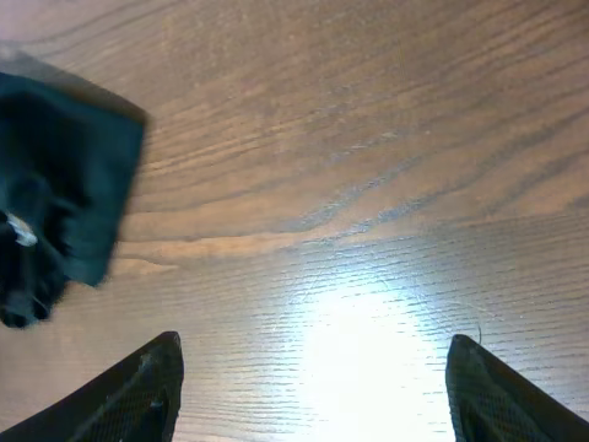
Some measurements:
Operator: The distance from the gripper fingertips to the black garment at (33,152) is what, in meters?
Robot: It measures 0.350 m.
